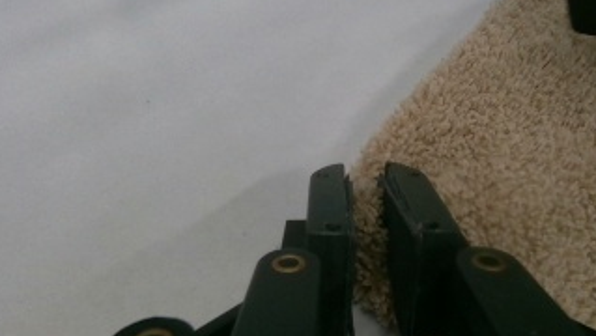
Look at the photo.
which farther the surface at [404, 96] or the surface at [383, 238]	The surface at [404, 96].
distance camera to the surface at [17, 79]	5.1 inches.
closer to camera (the surface at [15, 254] vs the surface at [131, 58])	The surface at [15, 254].
the surface at [66, 323] depth from viewpoint	3.9 inches.
lens-to-surface at [200, 15] distance	5.8 inches.
spatial distance the surface at [131, 58] to the surface at [66, 323]	3.2 inches.
